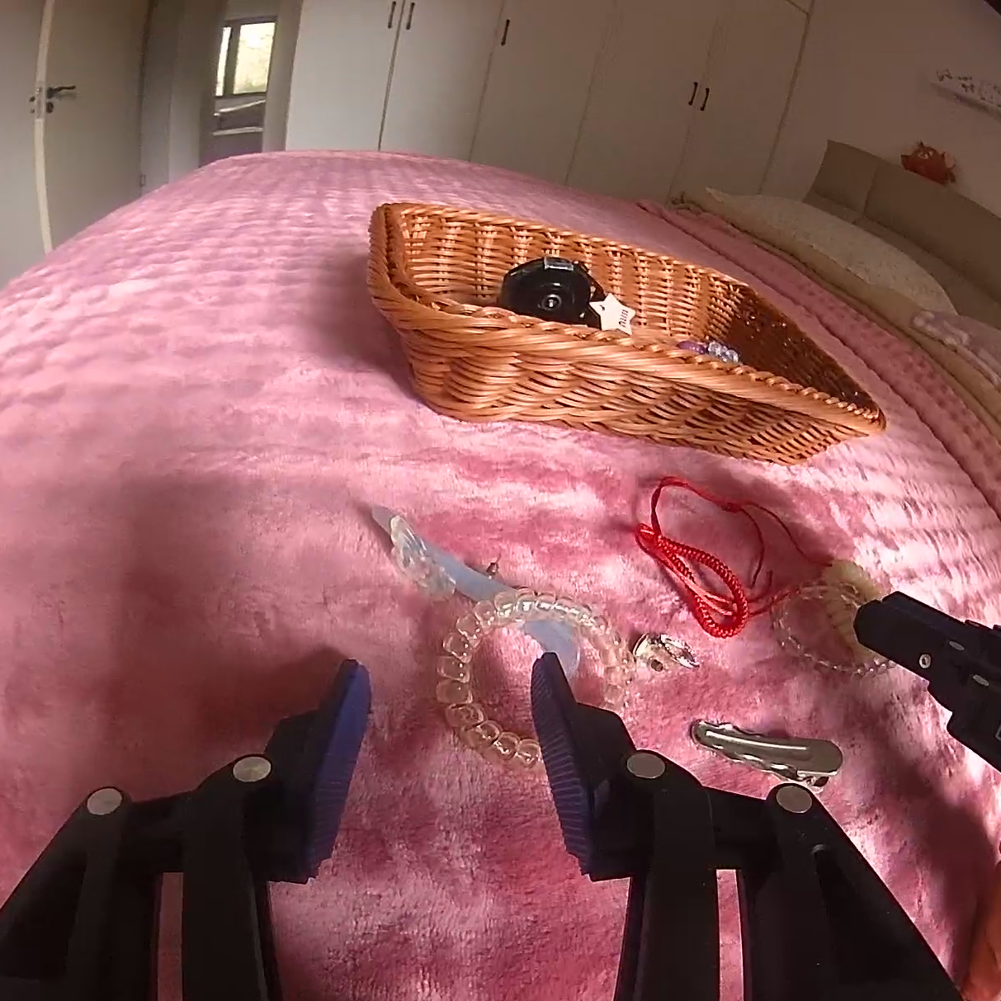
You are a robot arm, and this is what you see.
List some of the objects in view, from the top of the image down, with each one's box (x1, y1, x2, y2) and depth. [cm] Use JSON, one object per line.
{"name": "brown wicker basket", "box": [369, 203, 885, 464], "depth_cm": 17.2}
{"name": "white star tag", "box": [590, 294, 635, 334], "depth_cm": 20.9}
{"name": "red braided cord necklace", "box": [635, 476, 827, 639], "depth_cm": 16.4}
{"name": "translucent blue hair clip", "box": [371, 506, 580, 676], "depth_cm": 15.1}
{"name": "clear beaded bracelet", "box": [436, 589, 635, 770], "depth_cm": 12.1}
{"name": "silver hair clip", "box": [633, 634, 700, 673], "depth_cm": 15.0}
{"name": "silver hair clip", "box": [691, 720, 843, 790], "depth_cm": 11.9}

